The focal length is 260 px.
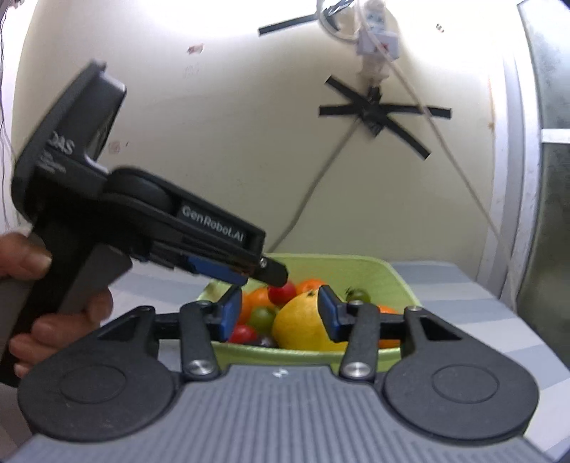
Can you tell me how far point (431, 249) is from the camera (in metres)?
0.412

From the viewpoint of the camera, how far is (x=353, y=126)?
1.270 ft

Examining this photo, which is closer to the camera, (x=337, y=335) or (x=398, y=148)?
(x=337, y=335)

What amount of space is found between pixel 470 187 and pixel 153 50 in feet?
2.098

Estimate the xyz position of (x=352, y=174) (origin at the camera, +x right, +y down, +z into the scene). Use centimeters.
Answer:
(11.9, -8.8, 40.6)

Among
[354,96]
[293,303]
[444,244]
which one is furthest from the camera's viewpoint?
[444,244]

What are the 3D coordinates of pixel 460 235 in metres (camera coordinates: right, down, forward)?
(0.323, 0.009, 0.397)

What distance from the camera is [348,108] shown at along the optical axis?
37.8 cm

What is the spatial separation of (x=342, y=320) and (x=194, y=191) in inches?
16.09

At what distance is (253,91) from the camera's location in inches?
15.61

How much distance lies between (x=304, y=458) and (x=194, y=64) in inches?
20.35

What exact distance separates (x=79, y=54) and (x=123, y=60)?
184 millimetres

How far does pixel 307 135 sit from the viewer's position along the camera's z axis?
40.3 cm

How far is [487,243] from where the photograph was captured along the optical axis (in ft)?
1.250

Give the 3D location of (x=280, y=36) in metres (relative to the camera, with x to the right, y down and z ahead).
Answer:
(0.006, -0.326, 0.364)

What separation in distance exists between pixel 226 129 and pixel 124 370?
16.63 inches

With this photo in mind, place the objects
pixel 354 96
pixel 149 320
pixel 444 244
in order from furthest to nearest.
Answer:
pixel 444 244
pixel 354 96
pixel 149 320

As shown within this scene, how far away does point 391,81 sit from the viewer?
356 mm

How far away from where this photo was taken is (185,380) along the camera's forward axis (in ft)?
0.180

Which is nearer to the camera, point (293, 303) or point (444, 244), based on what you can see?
point (293, 303)

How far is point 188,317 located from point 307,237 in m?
0.367

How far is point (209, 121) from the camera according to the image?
419mm

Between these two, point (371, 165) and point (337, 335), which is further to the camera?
point (371, 165)
